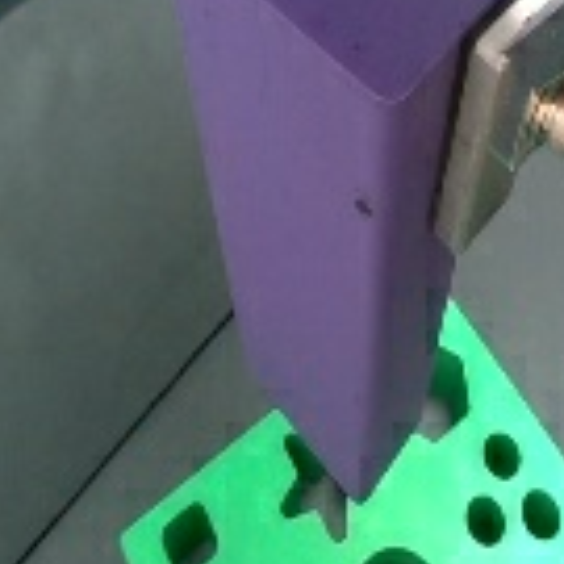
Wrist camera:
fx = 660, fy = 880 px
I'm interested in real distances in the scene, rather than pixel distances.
d(the spot at <119, 248>, the spot at <77, 490>) - 11.9 cm
far object the spot at <210, 244> vs the spot at <323, 190> - the spot at <210, 244>
distance from camera to the spot at <64, 357> - 42.3 cm
distance the spot at <323, 190> to the spot at <282, 461> - 26.4 cm
the spot at <77, 490> z-depth - 43.2 cm
the spot at <119, 248> z distance from camera - 43.6 cm
true distance the spot at <210, 244> to the spot at <64, 357> - 11.3 cm
the spot at <282, 461> depth value - 38.6 cm
